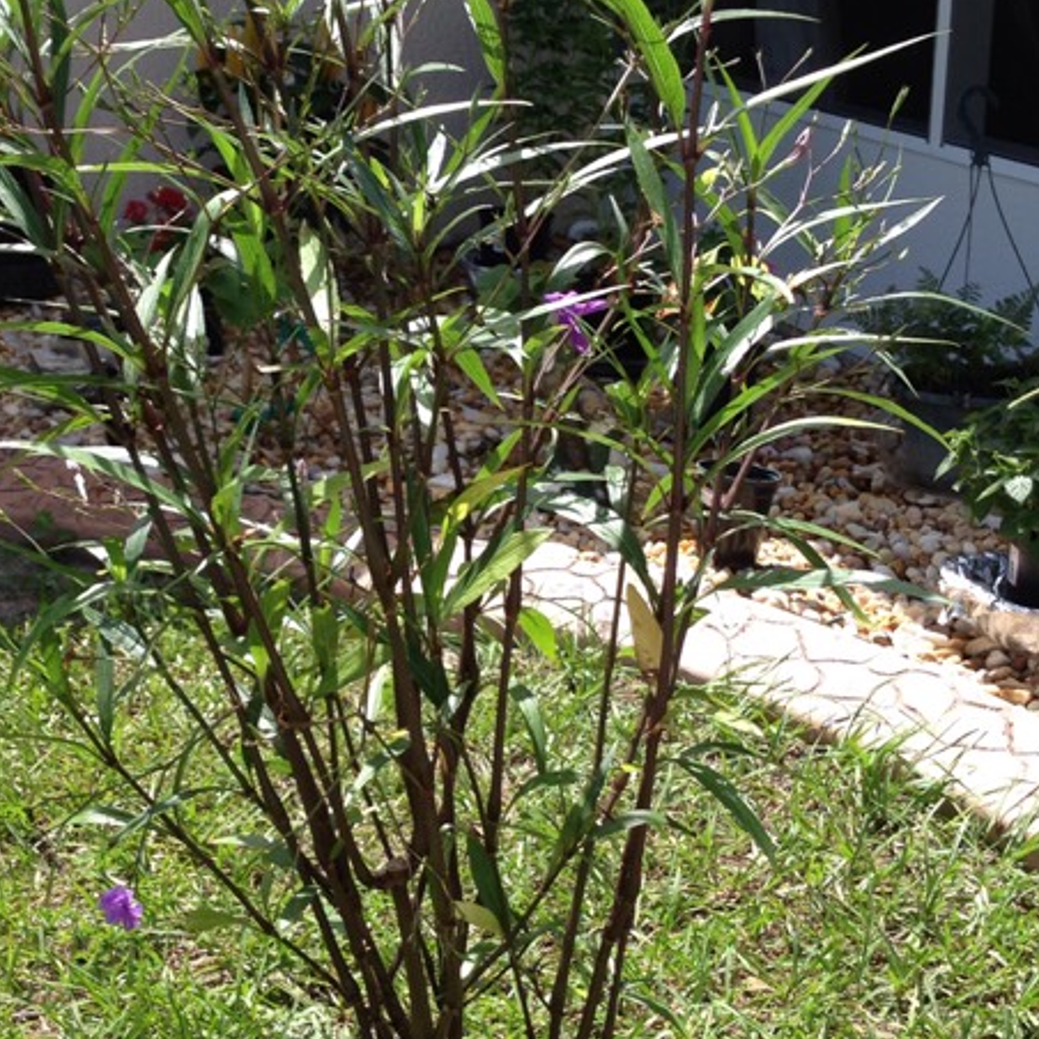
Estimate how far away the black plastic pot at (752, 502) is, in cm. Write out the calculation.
Endpoints: (755, 463), (726, 571)
True size ≈ 24.1 cm
Size in the image = √((755 − 726)² + (571 − 463)²) = 112 px
Focal length ≈ 1960 px
Distance from the camera = focal length × true size ÷ size in the image = 1960 × 24.1 ÷ 112 = 421.8 cm
